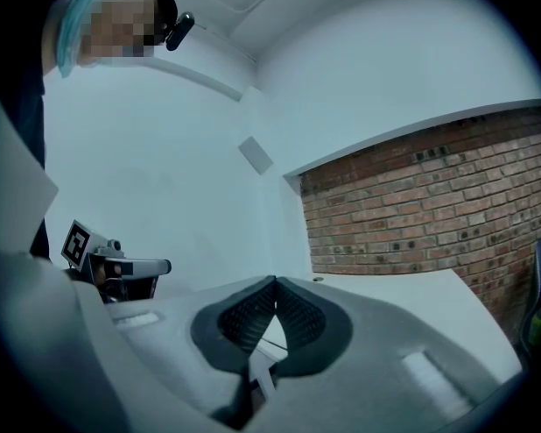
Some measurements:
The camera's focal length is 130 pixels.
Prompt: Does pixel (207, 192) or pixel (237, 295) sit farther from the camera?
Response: Pixel (207, 192).

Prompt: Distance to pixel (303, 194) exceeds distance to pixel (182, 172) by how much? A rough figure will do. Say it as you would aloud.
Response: Thirty-three centimetres.

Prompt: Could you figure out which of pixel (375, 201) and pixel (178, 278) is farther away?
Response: Pixel (375, 201).

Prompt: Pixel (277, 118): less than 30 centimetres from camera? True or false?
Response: False.

